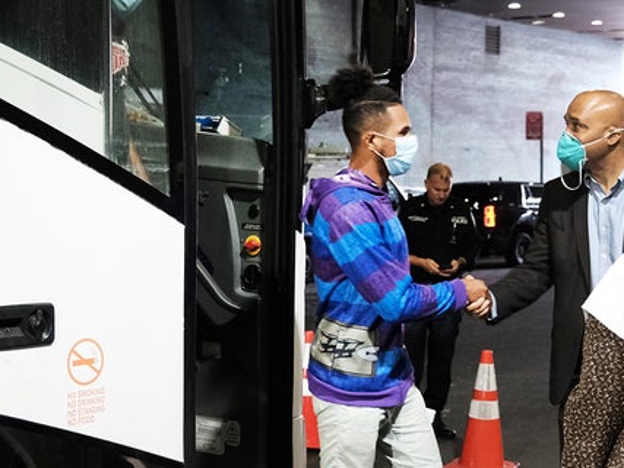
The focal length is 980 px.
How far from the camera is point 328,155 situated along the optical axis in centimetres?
1856

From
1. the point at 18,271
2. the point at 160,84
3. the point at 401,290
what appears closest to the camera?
the point at 18,271

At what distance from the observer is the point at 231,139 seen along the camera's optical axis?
3549 mm

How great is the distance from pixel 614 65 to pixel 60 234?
94.2ft

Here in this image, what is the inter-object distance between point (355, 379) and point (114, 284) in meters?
1.20

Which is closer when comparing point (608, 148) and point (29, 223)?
point (29, 223)

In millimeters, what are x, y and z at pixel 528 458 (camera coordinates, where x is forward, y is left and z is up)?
(5940, -1313, -1362)

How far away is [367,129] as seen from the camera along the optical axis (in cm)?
351

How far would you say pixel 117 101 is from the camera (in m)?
2.57

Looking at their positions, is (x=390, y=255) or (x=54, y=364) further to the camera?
(x=390, y=255)

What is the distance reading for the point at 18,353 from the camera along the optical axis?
2199 millimetres

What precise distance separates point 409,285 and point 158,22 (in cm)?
121

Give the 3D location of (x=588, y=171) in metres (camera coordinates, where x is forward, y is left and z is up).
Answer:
(3.58, -1.01, 0.23)

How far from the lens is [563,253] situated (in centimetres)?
357

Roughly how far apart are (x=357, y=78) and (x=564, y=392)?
4.35ft

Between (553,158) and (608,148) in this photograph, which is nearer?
(608,148)

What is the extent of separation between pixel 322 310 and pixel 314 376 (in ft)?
0.76

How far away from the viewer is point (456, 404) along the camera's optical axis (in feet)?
24.5

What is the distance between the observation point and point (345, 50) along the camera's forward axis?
375 centimetres

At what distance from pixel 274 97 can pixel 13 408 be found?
1.61 meters

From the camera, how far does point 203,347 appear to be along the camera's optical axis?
12.2ft

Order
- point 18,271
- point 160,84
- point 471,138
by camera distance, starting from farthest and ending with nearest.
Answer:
1. point 471,138
2. point 160,84
3. point 18,271

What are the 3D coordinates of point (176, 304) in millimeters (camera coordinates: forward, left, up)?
(2558, 352, -184)
